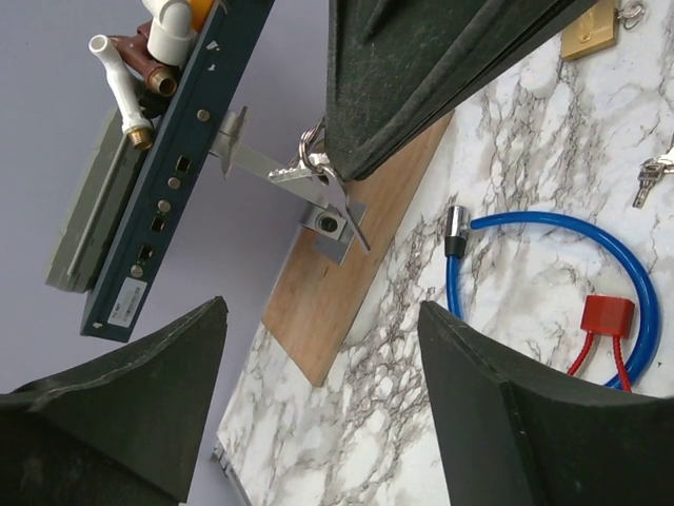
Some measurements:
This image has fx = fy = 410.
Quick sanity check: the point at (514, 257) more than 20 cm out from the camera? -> yep
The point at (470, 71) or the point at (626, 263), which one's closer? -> point at (470, 71)
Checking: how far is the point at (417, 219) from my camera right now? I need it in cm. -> 55.9
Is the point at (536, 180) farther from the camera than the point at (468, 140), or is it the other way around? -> point at (468, 140)
